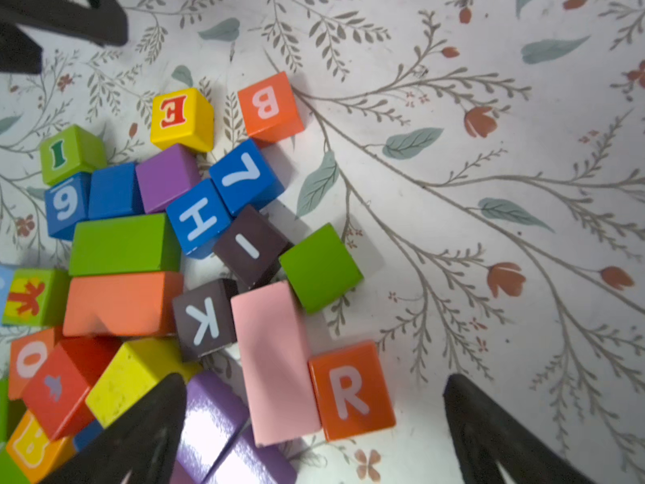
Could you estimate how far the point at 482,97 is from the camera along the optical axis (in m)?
0.144

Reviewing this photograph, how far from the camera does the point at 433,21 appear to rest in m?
0.157

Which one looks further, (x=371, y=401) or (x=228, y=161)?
(x=228, y=161)

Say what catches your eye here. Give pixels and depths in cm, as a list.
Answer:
- pink bar [273,360]: 12.0 cm

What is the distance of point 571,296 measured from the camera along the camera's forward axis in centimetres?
11.9

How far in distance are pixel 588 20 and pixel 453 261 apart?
0.452 ft

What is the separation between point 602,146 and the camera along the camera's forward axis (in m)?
0.129

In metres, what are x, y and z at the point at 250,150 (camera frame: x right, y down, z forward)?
(-0.039, -0.046, 0.144)

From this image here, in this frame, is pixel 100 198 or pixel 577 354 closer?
pixel 577 354

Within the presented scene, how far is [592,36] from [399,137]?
10.6 cm

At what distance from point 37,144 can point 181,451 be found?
229 mm

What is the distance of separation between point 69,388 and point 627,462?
0.751 ft

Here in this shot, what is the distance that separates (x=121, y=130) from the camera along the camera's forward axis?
18.4 cm

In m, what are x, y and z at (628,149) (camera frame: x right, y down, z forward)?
(0.139, -0.039, 0.127)

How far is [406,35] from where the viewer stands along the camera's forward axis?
15.9 cm

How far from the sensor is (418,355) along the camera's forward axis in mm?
125

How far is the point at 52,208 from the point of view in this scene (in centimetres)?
16.0
